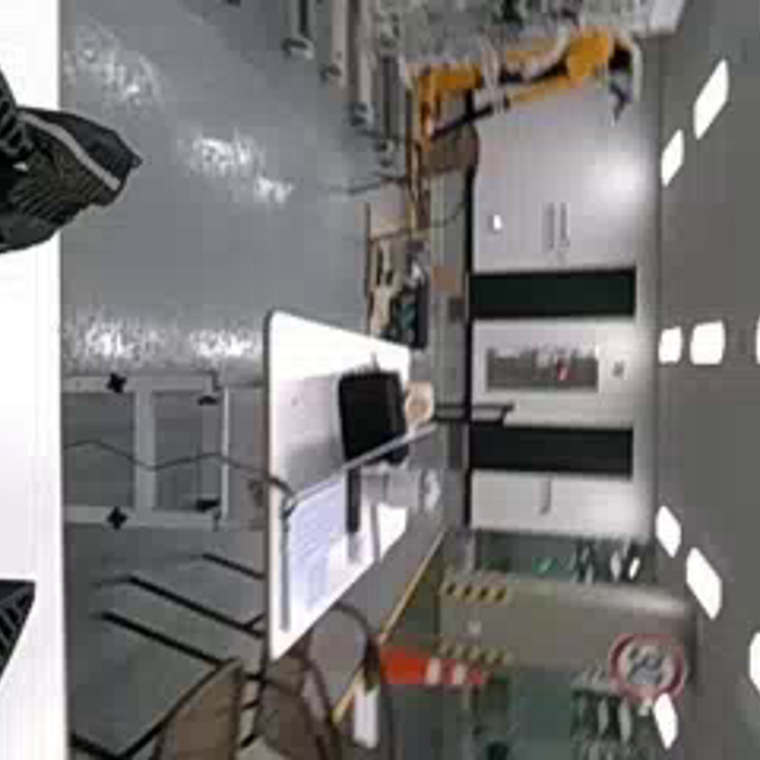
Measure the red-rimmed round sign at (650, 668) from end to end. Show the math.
Physical size: about 44.5 cm
Endpoints: (609, 668), (685, 668)
Apparent size = 685 - 609 = 76 px
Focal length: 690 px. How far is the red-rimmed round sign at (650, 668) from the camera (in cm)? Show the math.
Distance from the camera = focal length * physical size / apparent size = 690 * 44.5 / 76 = 404.0 cm
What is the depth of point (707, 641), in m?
6.397
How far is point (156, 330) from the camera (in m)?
2.188
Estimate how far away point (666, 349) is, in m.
8.153
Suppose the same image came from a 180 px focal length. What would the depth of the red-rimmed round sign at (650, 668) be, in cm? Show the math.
Distance from the camera = focal length * physical size / apparent size = 180 * 44.5 / 76 = 105.4 cm
